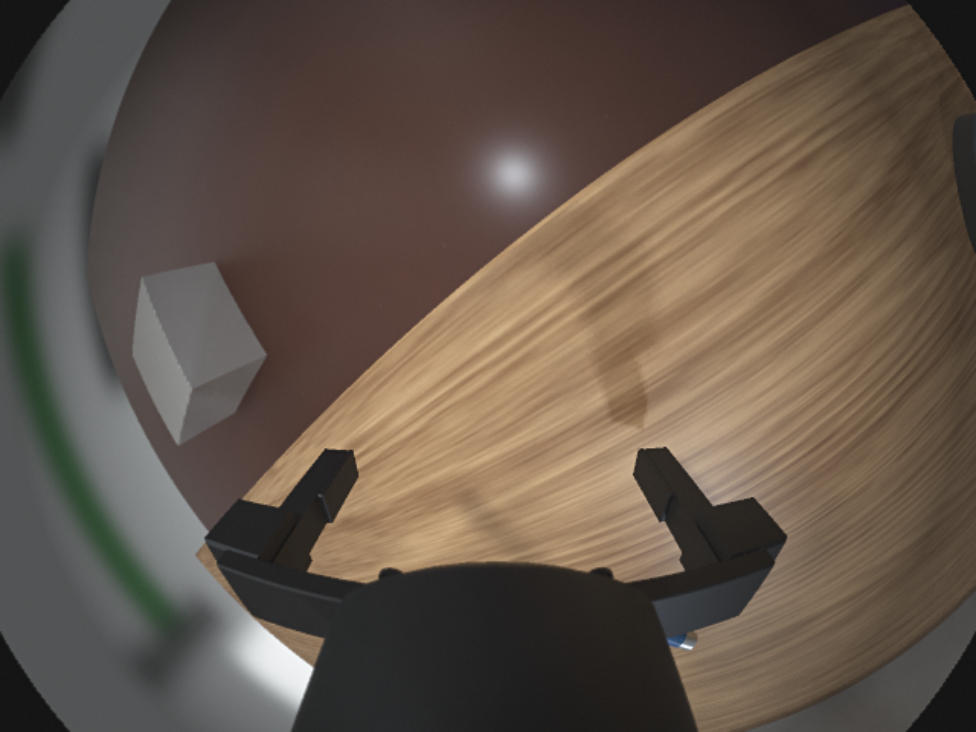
Operator: How far do I shift left or right to line up with the spot at pixel [703, 200] in metres?
Robot: right 0.07 m
Operator: in the cam frame, jaws up or down toward the spot at pixel [563, 385]
Robot: up
Operator: Before grasping the spot at pixel [325, 572], what lateral and vertical alignment move is needed in metres?
Robot: left 0.15 m; down 0.18 m
Operator: Question for the scene: gripper goes 0.1 m ahead in its facing direction — is the spot at pixel [325, 572] still beyond it?
Robot: no
Operator: The spot at pixel [703, 200] — depth in metres?
Robot: ~0.09 m
Operator: Tell me if the spot at pixel [563, 385] is further right than the fingers.
Robot: yes
Operator: What's the camera depth reading for the spot at pixel [563, 385] in metres?
Robot: ~0.13 m
